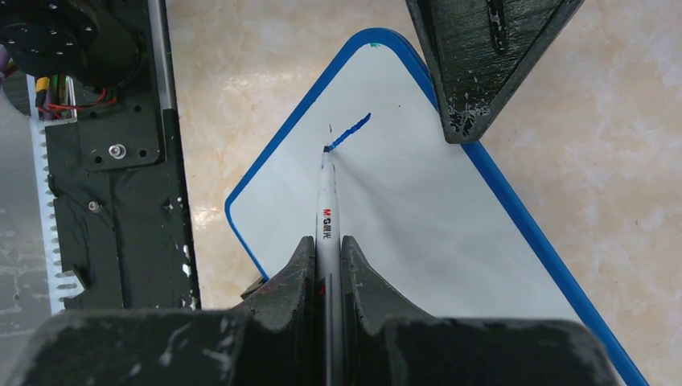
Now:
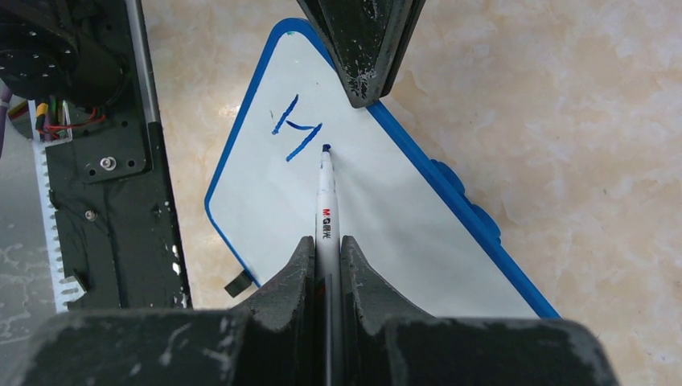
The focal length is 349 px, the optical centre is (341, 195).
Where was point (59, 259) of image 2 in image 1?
[56, 251]
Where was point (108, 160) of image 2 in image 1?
[118, 148]
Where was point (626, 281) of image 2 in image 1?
[648, 313]
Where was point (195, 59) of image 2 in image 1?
[220, 44]
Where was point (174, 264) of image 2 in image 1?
[185, 265]
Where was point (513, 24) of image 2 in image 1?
[562, 40]
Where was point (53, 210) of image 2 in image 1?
[51, 197]
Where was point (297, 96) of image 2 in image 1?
[369, 115]
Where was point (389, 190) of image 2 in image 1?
[468, 232]
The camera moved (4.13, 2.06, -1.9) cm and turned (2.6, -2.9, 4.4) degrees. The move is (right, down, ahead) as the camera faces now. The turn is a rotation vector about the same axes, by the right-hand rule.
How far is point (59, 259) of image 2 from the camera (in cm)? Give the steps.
Same point in image 1: (56, 251)
Lens distortion: small
With the camera's turn undone = (56, 251) rotated by (-2.6, 2.9, -4.4) degrees = (87, 285)
Parallax in x = 87 − 59 = 28 px
Pixels from centre = 87 − 341 = -254 px
Depth = (focal length × move right − pixels from centre × move ahead) ÷ parallax = (349 × 4.13 − (-254) × (-1.9)) ÷ 28 = (1441.37 − 482.6) ÷ 28 = 958.77 ÷ 28 = 34.2 cm
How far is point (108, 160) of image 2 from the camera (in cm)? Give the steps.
Same point in image 1: (118, 148)
Lens distortion: small
With the camera's turn undone = (118, 148) rotated by (-2.6, 2.9, -4.4) degrees = (141, 181)
Parallax in x = 141 − 108 = 33 px
Pixels from centre = 141 − 341 = -200 px
Depth = (focal length × move right − pixels from centre × move ahead) ÷ parallax = (349 × 4.13 − (-200) × (-1.9)) ÷ 33 = (1441.37 − 380) ÷ 33 = 1061.37 ÷ 33 = 32.2 cm
